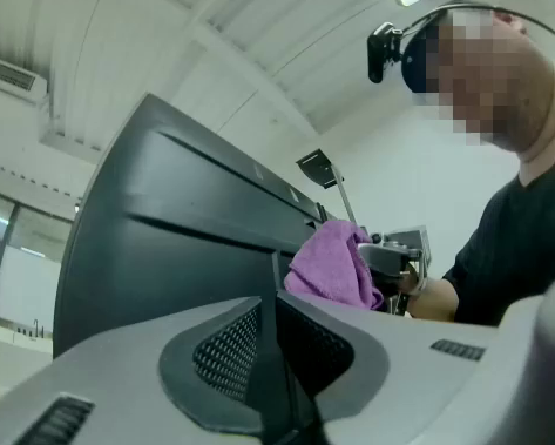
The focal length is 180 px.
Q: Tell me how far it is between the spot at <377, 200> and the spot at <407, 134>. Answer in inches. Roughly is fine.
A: 23
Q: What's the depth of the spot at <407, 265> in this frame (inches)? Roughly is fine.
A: 8
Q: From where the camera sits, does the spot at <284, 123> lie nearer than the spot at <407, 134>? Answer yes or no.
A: No.
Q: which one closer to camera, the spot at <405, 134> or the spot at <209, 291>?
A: spot at <209, 291>
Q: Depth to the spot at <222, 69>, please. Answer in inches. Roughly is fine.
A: 43
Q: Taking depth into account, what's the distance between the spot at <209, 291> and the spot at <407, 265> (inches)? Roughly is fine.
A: 10
